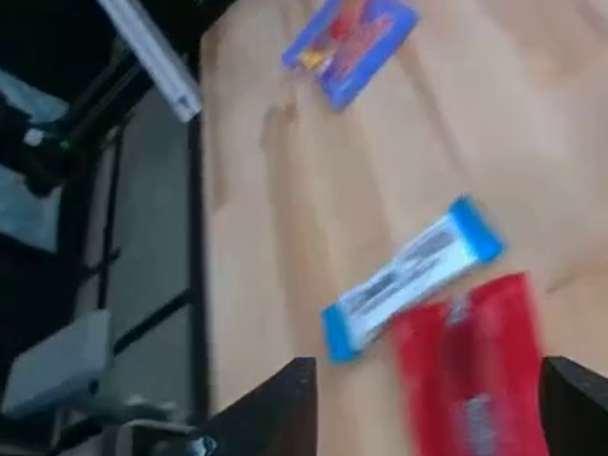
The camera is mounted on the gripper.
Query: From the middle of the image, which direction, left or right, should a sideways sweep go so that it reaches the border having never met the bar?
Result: left
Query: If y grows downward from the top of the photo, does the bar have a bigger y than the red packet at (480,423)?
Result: no
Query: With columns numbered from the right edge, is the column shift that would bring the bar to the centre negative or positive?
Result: positive
